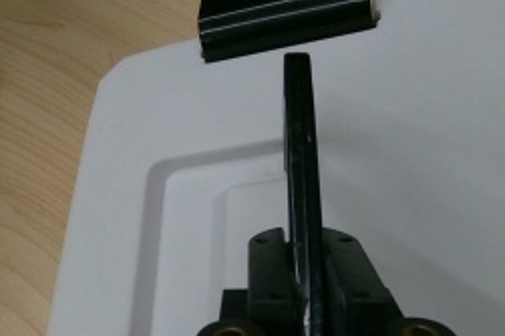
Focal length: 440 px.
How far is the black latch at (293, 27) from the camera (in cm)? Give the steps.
Physical span ≈ 6.8 cm
Opposite edges: (198, 27), (375, 27)
Span in the image = 375 - 198 = 177 px
Distance = focal length · physical span / span in the image = 440 · 6.8 / 177 = 16.9 cm
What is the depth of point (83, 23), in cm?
24.7
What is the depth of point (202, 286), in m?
0.15
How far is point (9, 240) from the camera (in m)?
0.21
